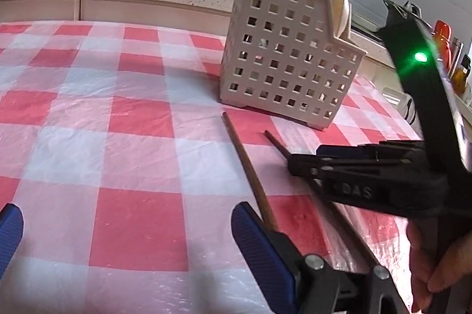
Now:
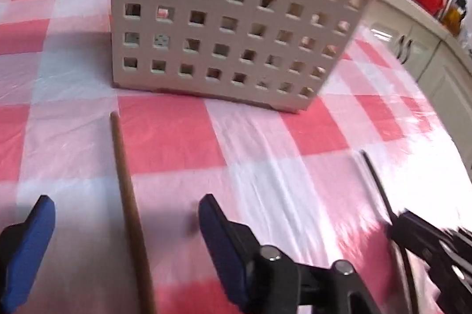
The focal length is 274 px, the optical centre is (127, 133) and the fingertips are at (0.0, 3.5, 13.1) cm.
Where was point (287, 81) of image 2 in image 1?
[317, 106]
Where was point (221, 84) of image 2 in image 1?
[281, 106]
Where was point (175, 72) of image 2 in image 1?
[257, 96]
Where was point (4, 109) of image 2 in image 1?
[151, 101]
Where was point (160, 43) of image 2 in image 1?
[253, 76]
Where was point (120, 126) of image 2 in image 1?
[230, 120]
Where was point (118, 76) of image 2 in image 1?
[224, 94]
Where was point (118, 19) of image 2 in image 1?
[234, 59]
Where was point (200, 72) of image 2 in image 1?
[270, 96]
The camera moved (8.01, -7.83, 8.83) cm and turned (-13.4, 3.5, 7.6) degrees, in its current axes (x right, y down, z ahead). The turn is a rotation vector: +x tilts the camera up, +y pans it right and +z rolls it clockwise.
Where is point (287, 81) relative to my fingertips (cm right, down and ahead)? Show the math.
In image 1: (317, 106)
Lens distortion: too large to triangulate
Estimated depth ≈ 14.9 cm
Right of the camera ≈ 10.1 cm
Down from the camera ≈ -3.3 cm
From the fingertips = (right, down, depth) − fingertips = (10.1, -3.3, 14.9) − (0.0, 3.5, 13.1) = (10.1, -6.8, 1.8) cm
Is that point where the fingertips would close? no
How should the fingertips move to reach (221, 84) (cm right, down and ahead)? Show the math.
In image 1: (281, 106)
Lens distortion: too large to triangulate
Estimated depth ≈ 16.3 cm
Right of the camera ≈ 5.9 cm
Down from the camera ≈ -3.0 cm
From the fingertips = (right, down, depth) − fingertips = (5.9, -3.0, 16.3) − (0.0, 3.5, 13.1) = (5.9, -6.5, 3.2) cm
Is that point where the fingertips would close? no
